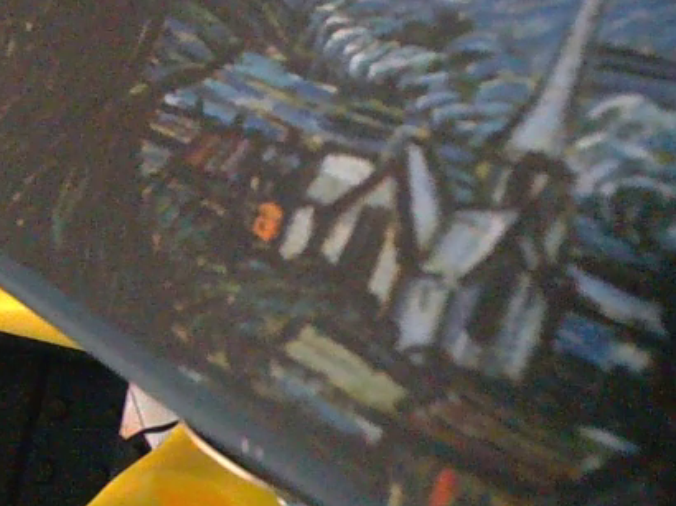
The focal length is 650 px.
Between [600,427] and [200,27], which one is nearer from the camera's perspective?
[600,427]

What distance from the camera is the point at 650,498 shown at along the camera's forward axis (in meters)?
0.049

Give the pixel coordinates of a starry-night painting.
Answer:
(482, 121)

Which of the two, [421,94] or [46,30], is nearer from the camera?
[421,94]

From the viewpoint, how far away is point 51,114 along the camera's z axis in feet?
0.263

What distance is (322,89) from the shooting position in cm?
6.7

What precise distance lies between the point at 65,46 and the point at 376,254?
0.051m

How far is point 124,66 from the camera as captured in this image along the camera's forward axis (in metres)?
0.077

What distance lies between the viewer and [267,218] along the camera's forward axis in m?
0.067

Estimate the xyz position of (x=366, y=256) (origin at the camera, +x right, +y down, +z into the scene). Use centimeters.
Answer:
(0.3, 0.0, 6.2)

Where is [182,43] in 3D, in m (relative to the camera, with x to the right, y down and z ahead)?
(-0.018, -0.024, 0.074)

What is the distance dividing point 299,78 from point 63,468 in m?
0.136

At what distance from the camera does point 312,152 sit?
0.066 m

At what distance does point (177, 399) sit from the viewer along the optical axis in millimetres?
65

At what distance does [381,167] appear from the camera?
0.205 ft

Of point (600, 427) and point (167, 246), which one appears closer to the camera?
point (600, 427)

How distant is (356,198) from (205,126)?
0.021 metres
